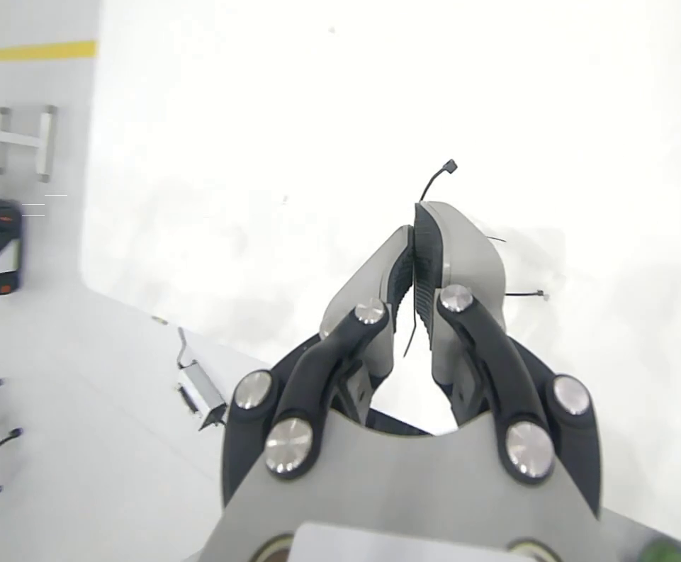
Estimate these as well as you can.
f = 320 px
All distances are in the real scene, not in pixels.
Prompt: Based on this photo, what's the distance between pixel column 152, row 477 and pixel column 412, row 87?
Response: 238.9 cm

Prompt: Based on this photo, what's the distance between pixel column 273, row 47 and pixel column 666, row 339?
Response: 51.3 cm

Prompt: Based on this photo, what's the distance between pixel column 289, row 46 and pixel column 91, row 505?
Response: 301.3 cm

